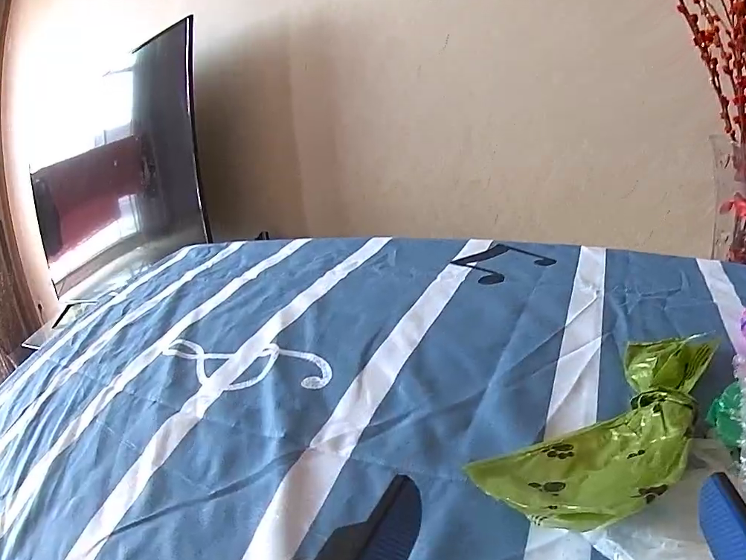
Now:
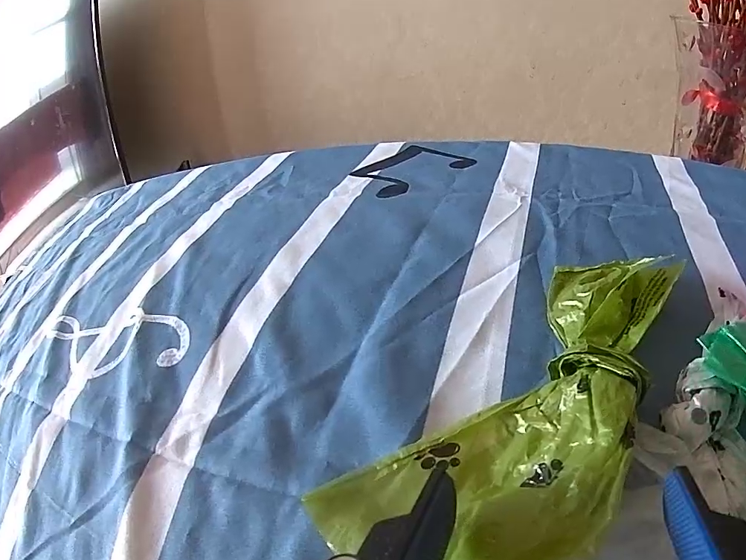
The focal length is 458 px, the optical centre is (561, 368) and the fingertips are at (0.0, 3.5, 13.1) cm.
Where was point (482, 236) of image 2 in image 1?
[570, 318]
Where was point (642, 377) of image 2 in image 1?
[696, 405]
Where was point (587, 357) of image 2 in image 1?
[658, 393]
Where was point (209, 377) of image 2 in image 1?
[357, 398]
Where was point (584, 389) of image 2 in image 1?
[657, 410]
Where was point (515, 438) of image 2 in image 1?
[610, 443]
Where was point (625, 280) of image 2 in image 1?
[680, 350]
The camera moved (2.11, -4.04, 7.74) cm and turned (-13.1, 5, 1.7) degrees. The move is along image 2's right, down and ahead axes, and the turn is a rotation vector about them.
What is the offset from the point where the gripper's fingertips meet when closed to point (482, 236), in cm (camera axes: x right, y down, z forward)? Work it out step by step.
In image 1: (570, 318)
Lens distortion: too large to triangulate
Estimated depth ≈ 26.6 cm
Right of the camera ≈ -4.8 cm
Down from the camera ≈ -8.0 cm
Offset = (right, down, depth) − fingertips = (-4.8, -8.0, 26.6) − (0.0, 3.5, 13.1) = (-4.8, -11.5, 13.5) cm
If I closed now, would that point be between the fingertips? no
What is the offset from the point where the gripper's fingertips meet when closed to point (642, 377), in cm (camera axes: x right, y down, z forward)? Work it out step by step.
In image 1: (696, 405)
Lens distortion: small
Without the rotation = (696, 405) rotated by (13.1, -5, -1.7) degrees = (654, 297)
Shift in y = 297 − 377 = -80 px
Pixels from centre = 297 − 368 = -71 px
Depth = (focal length × move down − pixels from centre × move ahead) / shift = (458 × (-4.04) − (-71) × 7.74) / (-80) = (-1850.32 − (-549.54)) / (-80) = -1300.78 / (-80) = 16.3 cm
Right of the camera = (x − centre x) × depth / focal length = (642 − 561) × 16.3 / 458 = 2.9 cm
Down from the camera = (y − centre y) × depth / focal length = (377 − 368) × 16.3 / 458 = 0.3 cm
Offset = (right, down, depth) − fingertips = (2.9, 0.3, 16.3) − (0.0, 3.5, 13.1) = (2.9, -3.2, 3.2) cm
If I closed now, would that point be between the fingertips? no
